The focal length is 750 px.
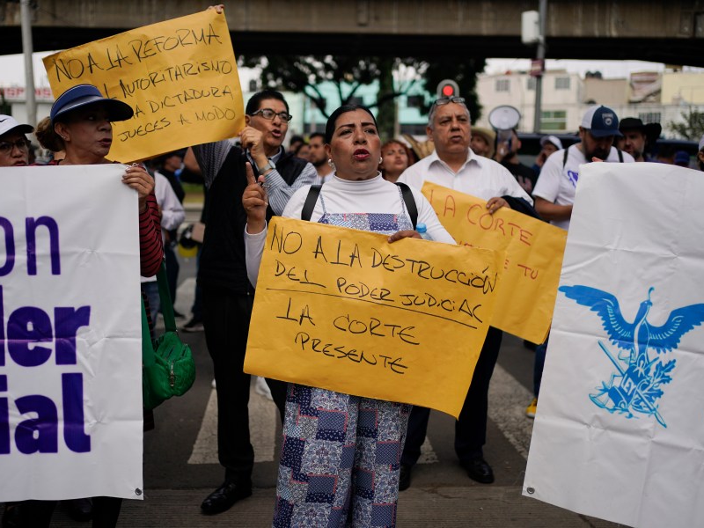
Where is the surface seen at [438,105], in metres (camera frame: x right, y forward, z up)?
(0.51, 4.41, 0.93)

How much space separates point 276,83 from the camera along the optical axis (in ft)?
102

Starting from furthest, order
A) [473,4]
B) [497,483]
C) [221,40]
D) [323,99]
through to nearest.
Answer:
[323,99]
[473,4]
[497,483]
[221,40]

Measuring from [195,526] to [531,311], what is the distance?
2101 millimetres

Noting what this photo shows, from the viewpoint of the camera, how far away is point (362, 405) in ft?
9.35

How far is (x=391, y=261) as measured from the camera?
282cm

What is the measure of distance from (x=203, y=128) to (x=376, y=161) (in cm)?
94

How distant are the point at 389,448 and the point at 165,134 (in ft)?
5.66

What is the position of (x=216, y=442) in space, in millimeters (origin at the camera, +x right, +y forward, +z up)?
(-890, 4945, -1166)

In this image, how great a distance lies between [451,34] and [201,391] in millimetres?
18450

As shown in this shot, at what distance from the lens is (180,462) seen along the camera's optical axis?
181 inches

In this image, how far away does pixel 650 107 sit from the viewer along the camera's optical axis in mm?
52238

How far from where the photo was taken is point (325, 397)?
2.77 metres

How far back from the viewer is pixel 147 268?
313 centimetres

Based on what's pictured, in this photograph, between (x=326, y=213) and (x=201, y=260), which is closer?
(x=326, y=213)

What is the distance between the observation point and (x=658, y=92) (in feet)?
214

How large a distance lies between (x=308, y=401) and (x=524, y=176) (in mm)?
4694

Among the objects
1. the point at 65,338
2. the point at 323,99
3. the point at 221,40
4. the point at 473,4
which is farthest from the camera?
the point at 323,99

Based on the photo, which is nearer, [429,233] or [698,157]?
[429,233]

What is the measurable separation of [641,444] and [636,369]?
27 centimetres

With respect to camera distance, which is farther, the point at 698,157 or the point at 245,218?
the point at 698,157

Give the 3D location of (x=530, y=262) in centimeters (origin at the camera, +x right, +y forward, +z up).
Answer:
(99, 418, 1)

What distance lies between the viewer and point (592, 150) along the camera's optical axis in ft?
15.7
